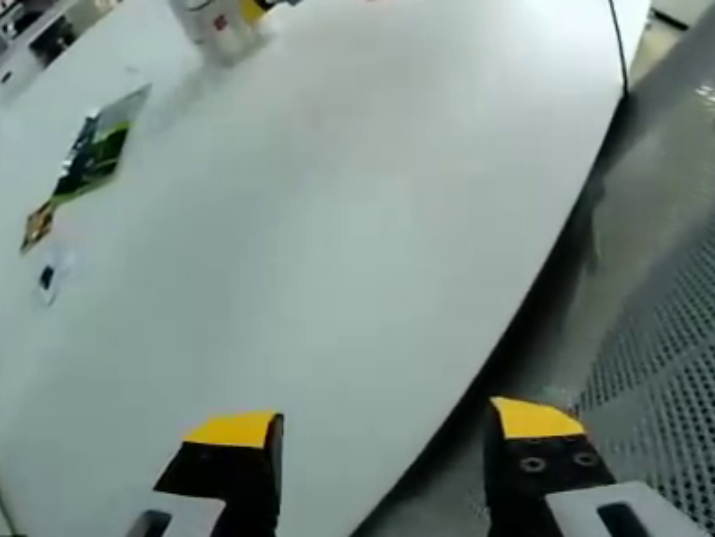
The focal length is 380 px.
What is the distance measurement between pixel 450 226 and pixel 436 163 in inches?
1.99

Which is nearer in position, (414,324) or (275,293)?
(414,324)

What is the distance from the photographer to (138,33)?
52.3 cm

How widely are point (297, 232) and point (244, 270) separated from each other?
0.04 meters

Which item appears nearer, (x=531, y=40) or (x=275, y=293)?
(x=275, y=293)

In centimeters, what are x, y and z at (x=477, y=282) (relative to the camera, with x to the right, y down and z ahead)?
(6.7, 0.9, 20.8)

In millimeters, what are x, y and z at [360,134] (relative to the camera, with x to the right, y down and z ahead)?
(1, -99, 274)

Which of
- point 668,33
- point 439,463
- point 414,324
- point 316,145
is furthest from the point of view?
point 668,33

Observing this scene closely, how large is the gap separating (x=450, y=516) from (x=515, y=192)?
194mm

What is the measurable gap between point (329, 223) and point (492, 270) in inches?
4.15

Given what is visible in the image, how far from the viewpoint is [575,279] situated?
20.2cm

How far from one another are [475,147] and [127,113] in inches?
15.78

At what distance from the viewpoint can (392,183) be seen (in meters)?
0.25

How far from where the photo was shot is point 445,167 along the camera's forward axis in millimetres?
245

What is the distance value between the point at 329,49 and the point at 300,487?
0.37m

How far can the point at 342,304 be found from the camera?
8.66 inches

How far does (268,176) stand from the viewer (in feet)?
0.90

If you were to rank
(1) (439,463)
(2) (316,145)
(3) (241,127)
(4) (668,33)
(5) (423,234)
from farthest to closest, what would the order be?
1. (4) (668,33)
2. (3) (241,127)
3. (2) (316,145)
4. (5) (423,234)
5. (1) (439,463)

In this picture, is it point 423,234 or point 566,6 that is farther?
point 566,6

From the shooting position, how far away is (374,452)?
0.596ft

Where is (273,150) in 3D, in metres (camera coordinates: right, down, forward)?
(-0.067, -0.090, 0.286)

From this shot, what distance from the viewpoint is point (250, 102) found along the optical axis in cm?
32.3

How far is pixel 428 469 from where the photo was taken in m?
0.18
